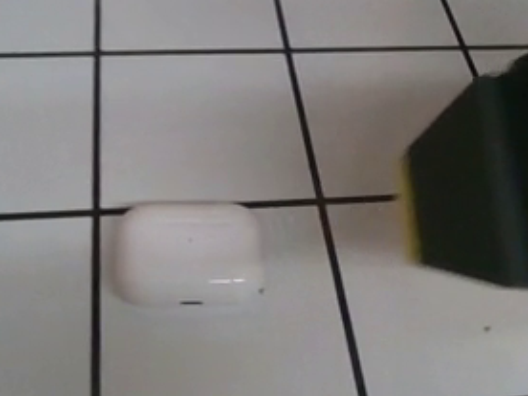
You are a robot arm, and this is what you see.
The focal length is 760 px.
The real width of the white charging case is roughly 5.9 centimetres.
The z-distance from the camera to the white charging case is 30.4 centimetres.
